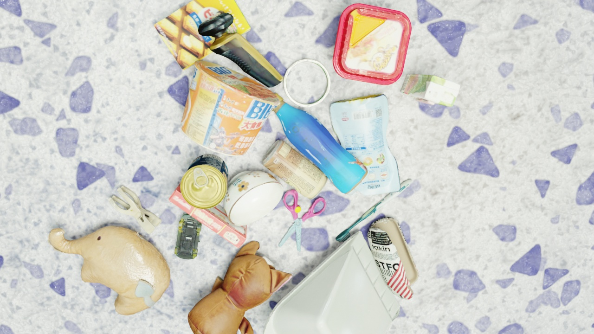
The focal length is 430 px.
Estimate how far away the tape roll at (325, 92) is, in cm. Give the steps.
Edges: (281, 82), (330, 82)
Actual size across the view ≈ 8.9 cm
Size in the image = 330 − 281 = 49 px
Depth = focal length × actual size ÷ size in the image = 430 × 8.9 ÷ 49 = 78.1 cm
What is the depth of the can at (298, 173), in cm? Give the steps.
Edges: (269, 149), (321, 190)
Actual size across the view ≈ 12.3 cm
Size in the image = √((321 − 269)² + (190 − 149)²) = 66 px
Depth = focal length × actual size ÷ size in the image = 430 × 12.3 ÷ 66 = 80.1 cm
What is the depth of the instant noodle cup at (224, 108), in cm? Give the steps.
Edges: (194, 69), (279, 103)
Actual size across the view ≈ 15.3 cm
Size in the image = √((279 − 194)² + (103 − 69)²) = 92 px
Depth = focal length × actual size ÷ size in the image = 430 × 15.3 ÷ 92 = 71.5 cm
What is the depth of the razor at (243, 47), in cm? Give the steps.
Edges: (213, 17), (271, 87)
Actual size across the view ≈ 15.3 cm
Size in the image = √((271 − 213)² + (87 − 17)²) = 91 px
Depth = focal length × actual size ÷ size in the image = 430 × 15.3 ÷ 91 = 72.3 cm
